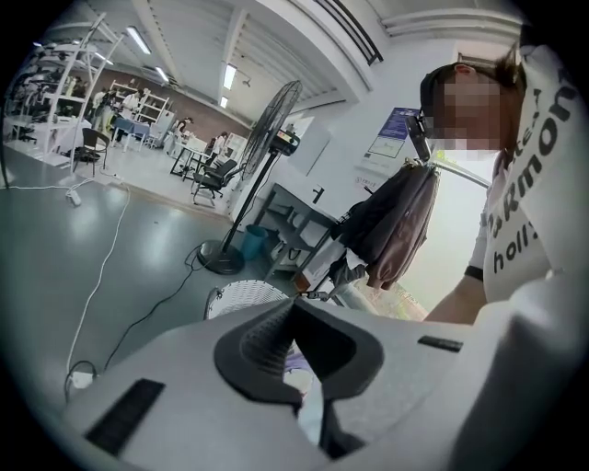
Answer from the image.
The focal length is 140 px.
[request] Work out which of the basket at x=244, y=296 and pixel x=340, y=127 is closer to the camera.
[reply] basket at x=244, y=296
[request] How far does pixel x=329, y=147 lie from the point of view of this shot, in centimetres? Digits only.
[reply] 158.3
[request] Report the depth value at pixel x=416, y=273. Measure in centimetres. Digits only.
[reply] 92.0
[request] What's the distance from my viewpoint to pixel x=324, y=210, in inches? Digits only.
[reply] 55.5
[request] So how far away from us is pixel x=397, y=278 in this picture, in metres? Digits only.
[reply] 0.627
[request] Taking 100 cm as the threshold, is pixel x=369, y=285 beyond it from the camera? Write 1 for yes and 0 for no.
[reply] 0
